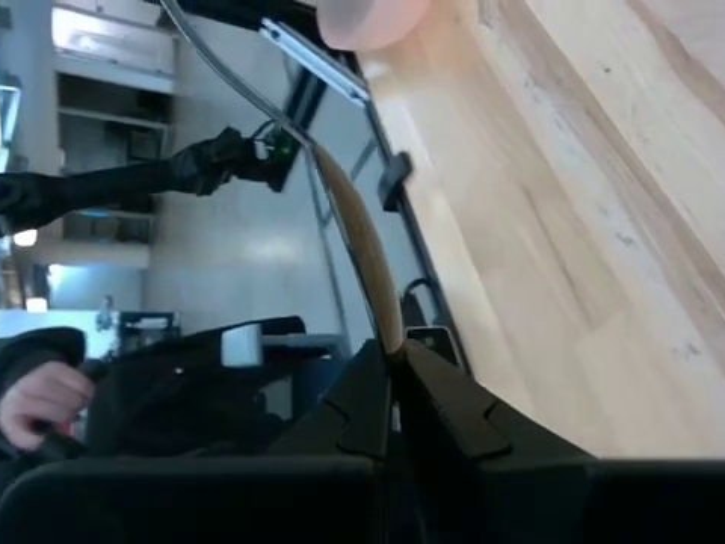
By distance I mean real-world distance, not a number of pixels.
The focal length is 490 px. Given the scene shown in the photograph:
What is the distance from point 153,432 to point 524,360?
1179 mm

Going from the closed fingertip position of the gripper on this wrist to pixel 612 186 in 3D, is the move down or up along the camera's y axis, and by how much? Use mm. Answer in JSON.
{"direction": "up", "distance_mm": 68}

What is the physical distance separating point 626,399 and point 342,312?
2306 millimetres

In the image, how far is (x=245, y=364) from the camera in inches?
45.95

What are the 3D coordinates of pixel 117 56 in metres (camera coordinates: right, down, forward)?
(-2.640, -2.310, 5.101)

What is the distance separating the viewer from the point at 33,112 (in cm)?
475.1

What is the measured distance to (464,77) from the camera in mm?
406

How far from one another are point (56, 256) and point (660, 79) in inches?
231.99

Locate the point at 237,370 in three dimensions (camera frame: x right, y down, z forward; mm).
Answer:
(-351, 278, 1351)

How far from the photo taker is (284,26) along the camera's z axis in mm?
559

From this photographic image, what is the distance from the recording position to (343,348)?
143.7cm

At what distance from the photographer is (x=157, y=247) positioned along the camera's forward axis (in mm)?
5764

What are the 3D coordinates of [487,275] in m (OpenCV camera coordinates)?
(0.093, 0.003, 0.371)

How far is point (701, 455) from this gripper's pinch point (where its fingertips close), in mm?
211

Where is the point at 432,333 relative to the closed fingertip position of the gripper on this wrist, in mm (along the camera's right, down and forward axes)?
(48, 29, 274)

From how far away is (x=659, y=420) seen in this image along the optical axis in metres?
0.25

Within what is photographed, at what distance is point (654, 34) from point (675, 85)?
1.36 inches

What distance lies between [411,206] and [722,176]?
26.3cm

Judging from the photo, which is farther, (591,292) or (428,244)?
(428,244)

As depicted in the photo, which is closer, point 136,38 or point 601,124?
point 601,124

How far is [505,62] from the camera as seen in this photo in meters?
0.36

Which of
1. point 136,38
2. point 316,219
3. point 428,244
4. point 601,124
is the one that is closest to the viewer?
point 601,124

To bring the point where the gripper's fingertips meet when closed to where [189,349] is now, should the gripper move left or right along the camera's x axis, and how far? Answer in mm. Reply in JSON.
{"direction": "left", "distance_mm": 492}

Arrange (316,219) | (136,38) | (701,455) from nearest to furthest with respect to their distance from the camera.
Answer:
(701,455)
(316,219)
(136,38)

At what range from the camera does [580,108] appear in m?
0.31

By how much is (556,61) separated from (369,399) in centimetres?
32.0

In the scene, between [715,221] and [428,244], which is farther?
[428,244]
